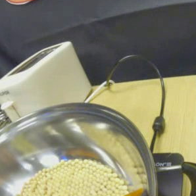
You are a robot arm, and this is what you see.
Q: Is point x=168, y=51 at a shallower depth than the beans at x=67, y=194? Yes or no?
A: No.
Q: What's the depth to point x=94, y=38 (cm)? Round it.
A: 62 cm.
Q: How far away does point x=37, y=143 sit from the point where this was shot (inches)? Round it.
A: 11 in.
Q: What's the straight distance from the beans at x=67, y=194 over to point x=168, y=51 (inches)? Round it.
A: 20 in.
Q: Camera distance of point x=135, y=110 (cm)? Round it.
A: 41 cm.
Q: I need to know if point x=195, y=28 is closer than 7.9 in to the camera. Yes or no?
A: No.
